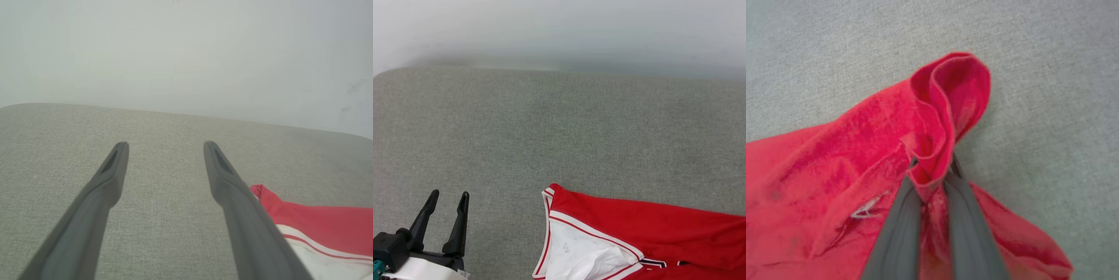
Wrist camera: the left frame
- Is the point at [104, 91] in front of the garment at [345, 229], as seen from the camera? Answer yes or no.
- no
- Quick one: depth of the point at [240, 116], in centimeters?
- 75.0 cm
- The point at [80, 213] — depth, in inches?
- 2.4 in
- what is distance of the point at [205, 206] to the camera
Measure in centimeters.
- 25.2 cm
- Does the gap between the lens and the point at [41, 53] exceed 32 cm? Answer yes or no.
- yes
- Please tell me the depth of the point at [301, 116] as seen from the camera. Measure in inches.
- 31.1 in
